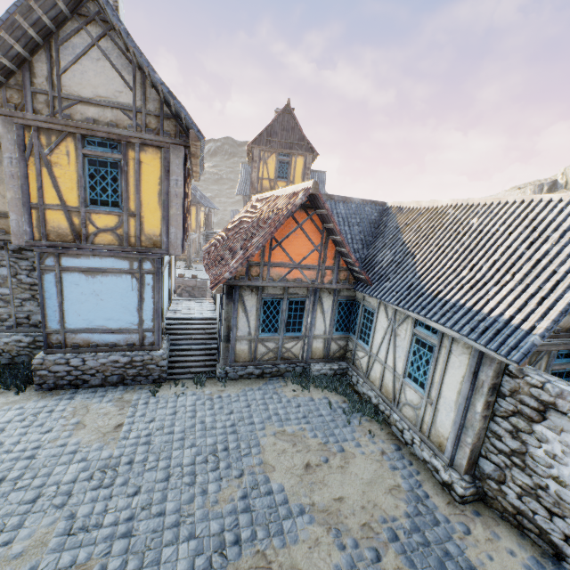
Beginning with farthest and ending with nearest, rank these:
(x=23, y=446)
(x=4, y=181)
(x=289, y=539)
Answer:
(x=4, y=181)
(x=23, y=446)
(x=289, y=539)

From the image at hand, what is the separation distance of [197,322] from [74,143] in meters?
6.34

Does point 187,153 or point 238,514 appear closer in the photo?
point 238,514

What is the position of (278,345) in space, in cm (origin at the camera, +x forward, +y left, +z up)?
(979, 23, -206)

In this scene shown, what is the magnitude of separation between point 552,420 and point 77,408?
10.4 m

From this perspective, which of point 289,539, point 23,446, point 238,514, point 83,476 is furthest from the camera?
point 23,446

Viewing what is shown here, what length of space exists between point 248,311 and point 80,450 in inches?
206

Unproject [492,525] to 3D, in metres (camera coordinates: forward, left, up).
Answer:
(5.52, -4.01, -4.65)

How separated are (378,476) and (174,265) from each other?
11.4m

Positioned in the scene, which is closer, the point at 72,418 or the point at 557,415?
the point at 557,415

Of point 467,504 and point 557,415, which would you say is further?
point 467,504

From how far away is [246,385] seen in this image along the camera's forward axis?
9242 millimetres

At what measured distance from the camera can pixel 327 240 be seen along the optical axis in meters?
8.77

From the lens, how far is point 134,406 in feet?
25.3

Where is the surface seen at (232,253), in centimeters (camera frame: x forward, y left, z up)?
(950, 174, 105)

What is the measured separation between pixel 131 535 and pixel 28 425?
414 cm

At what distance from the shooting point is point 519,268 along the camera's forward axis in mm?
5789

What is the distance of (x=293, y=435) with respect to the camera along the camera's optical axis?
24.0ft

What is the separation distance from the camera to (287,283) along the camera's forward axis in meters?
8.73

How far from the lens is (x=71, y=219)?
7488 mm

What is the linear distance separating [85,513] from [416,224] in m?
10.8

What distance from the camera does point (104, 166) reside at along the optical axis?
7.41m

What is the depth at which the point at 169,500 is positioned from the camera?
535 cm
